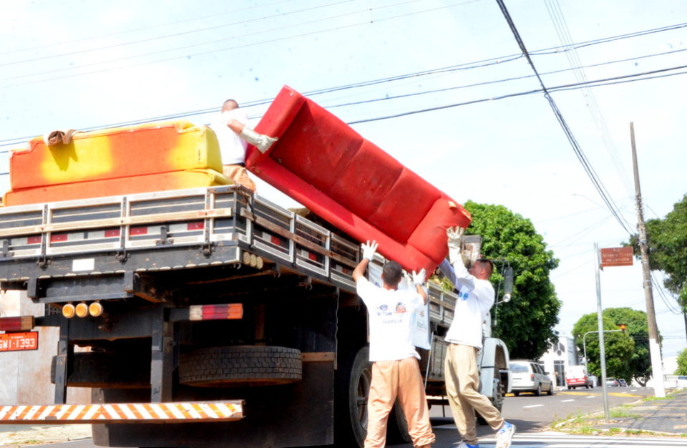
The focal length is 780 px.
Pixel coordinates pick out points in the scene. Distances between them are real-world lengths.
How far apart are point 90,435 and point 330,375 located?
386 inches

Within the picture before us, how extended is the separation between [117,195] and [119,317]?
103 cm

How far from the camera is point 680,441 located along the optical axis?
29.5 feet

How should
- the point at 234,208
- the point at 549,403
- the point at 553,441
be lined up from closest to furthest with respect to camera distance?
the point at 234,208 < the point at 553,441 < the point at 549,403

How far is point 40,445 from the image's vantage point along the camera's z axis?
12.5m

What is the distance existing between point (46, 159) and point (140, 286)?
5.51 feet

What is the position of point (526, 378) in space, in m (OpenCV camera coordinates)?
(7.71, 6.53, 32.94)

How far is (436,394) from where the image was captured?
1161cm

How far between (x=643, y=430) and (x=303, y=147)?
6059mm

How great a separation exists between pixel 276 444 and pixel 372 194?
252 cm

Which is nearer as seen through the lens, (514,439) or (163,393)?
(163,393)

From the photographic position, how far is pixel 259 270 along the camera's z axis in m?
6.38

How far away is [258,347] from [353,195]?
1881 mm

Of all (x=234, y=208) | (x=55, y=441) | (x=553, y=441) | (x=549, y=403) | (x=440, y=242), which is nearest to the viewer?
(x=234, y=208)

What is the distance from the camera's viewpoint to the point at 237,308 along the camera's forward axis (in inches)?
241

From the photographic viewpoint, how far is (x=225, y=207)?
19.2ft

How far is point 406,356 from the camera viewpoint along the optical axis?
20.6 ft

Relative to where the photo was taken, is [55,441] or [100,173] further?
[55,441]

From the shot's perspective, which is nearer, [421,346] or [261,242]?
[261,242]

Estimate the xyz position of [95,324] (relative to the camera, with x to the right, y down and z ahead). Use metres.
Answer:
(-2.06, 0.83, 6.49)

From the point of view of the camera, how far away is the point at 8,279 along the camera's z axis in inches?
254

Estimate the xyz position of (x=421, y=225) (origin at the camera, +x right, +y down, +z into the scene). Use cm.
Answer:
(78, 2, 786)

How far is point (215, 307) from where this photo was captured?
6195 millimetres
